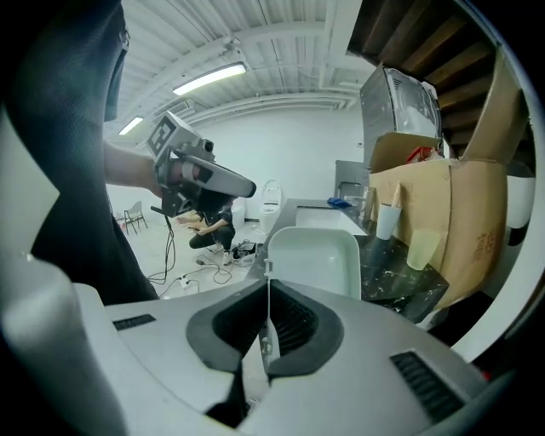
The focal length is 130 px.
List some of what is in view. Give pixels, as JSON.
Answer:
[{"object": "white soap dish", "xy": [314, 260]}, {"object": "white sink", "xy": [328, 219]}]

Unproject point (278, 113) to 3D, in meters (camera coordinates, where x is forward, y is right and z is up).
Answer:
(2.305, 0.118, 2.157)

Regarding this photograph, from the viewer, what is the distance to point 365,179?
41.70 inches

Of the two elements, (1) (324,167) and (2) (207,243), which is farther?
(1) (324,167)

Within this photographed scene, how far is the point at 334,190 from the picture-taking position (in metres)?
2.484

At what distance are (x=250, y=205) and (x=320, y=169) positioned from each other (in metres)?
1.709

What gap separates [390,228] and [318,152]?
2463 mm

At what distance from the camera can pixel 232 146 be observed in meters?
2.663

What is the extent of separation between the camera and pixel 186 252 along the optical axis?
5.799 ft

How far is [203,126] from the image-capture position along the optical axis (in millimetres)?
2661

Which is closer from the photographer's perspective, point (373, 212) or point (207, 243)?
point (373, 212)

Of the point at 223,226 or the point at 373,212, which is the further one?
the point at 223,226

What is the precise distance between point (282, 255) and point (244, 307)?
0.166 feet

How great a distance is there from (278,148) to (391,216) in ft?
8.506

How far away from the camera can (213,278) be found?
1.300 m

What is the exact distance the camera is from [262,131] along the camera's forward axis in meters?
2.466

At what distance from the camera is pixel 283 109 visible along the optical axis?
2.259 metres

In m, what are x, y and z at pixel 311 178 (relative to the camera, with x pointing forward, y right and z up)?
(2.533, 0.797, 0.769)
